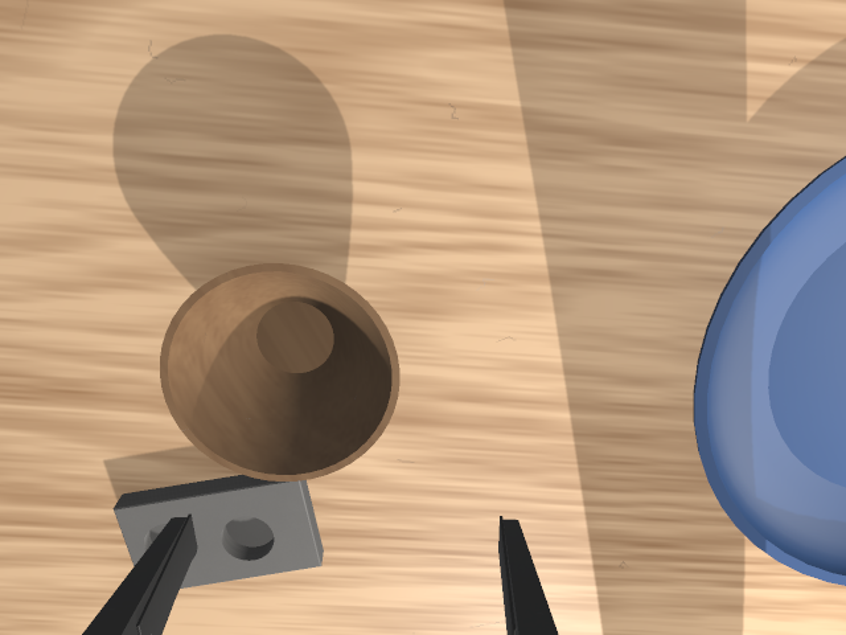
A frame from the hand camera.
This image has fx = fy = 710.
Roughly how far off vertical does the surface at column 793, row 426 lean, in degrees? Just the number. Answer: 90
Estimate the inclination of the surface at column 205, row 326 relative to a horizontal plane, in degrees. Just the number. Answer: 60
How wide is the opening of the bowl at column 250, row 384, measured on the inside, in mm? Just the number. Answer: 75
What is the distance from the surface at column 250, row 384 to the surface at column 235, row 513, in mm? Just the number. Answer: 60
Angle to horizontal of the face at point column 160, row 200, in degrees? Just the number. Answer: 0
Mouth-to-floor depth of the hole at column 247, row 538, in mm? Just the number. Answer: 9
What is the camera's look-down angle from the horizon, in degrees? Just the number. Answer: 70
